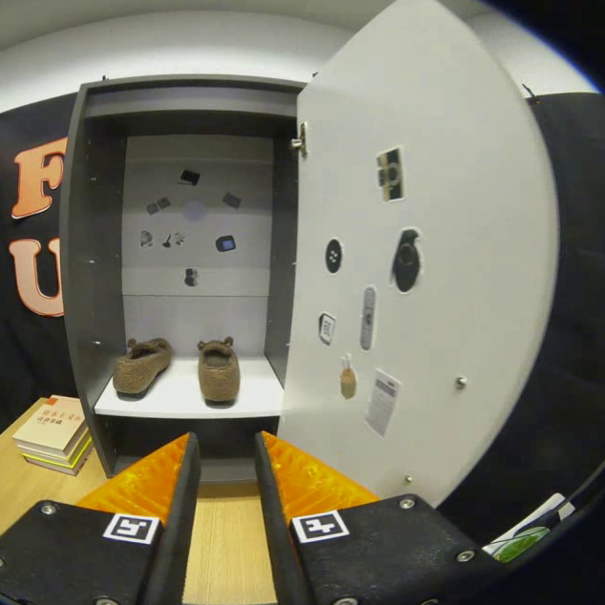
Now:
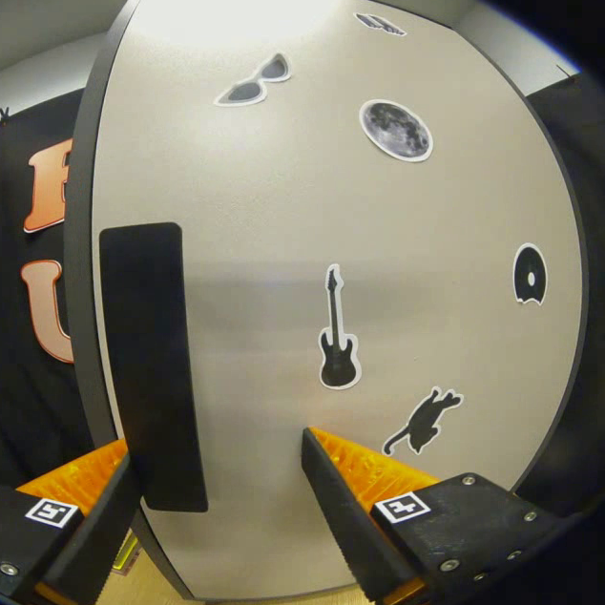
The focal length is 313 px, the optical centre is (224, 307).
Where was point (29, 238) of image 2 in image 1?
[15, 222]
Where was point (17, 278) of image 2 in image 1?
[6, 252]
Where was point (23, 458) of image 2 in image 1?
[2, 396]
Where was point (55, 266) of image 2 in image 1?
[36, 244]
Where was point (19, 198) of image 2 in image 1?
[7, 189]
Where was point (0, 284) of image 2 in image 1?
out of view
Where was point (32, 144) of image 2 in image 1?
[18, 143]
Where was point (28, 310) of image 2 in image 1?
[14, 276]
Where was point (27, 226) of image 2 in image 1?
[14, 213]
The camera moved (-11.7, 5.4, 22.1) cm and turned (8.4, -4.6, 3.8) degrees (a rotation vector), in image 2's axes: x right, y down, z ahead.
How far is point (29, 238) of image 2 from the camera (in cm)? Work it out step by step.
In image 1: (15, 222)
Lens distortion: too large to triangulate
Depth ≈ 70.2 cm
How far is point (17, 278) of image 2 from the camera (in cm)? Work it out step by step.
In image 1: (6, 252)
Lens distortion: too large to triangulate
Depth ≈ 71.0 cm
